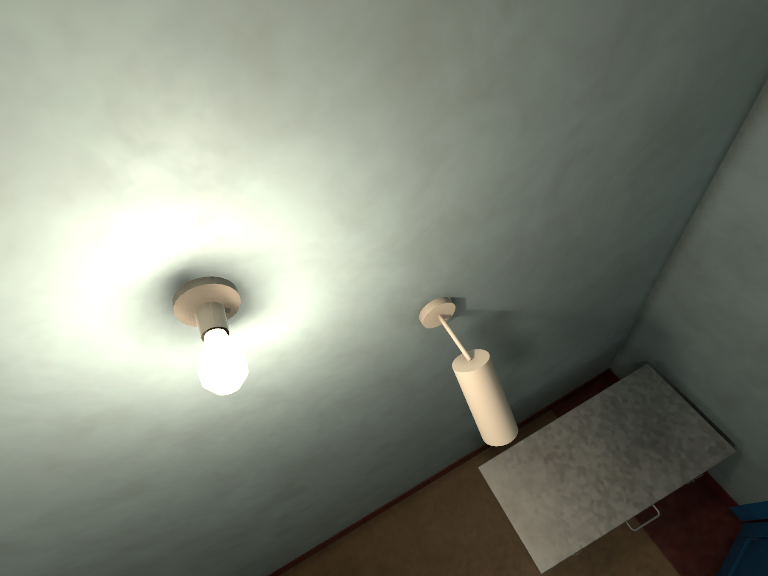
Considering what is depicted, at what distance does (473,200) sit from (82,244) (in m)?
0.559

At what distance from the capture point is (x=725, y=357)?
1.355m

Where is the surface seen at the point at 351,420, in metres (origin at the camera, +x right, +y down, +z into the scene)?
(-0.093, 0.378, 1.132)

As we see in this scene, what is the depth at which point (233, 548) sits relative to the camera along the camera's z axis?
1.501 metres

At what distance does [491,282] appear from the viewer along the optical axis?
0.922m

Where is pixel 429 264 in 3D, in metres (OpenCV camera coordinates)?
(0.088, -0.045, 0.764)

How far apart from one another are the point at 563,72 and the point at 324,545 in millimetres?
2412

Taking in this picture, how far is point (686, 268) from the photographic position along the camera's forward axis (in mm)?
1302

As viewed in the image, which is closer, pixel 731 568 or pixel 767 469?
pixel 767 469

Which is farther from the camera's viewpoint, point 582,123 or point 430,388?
point 430,388

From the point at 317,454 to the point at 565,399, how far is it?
5.288ft

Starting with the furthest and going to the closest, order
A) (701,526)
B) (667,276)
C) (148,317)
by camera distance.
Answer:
(701,526), (667,276), (148,317)

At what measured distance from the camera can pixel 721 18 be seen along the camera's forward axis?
639 mm

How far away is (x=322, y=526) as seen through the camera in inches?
73.74

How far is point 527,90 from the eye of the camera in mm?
569

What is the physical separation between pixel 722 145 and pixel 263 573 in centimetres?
253.6

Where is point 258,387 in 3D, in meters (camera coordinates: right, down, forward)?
(-0.254, 0.202, 0.804)

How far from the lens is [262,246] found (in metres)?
0.558

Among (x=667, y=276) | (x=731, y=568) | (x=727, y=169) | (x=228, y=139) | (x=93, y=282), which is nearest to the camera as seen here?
(x=228, y=139)

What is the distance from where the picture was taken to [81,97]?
0.353 m

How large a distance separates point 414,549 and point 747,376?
1697mm

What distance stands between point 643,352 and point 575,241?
117.6cm

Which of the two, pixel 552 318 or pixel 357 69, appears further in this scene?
pixel 552 318
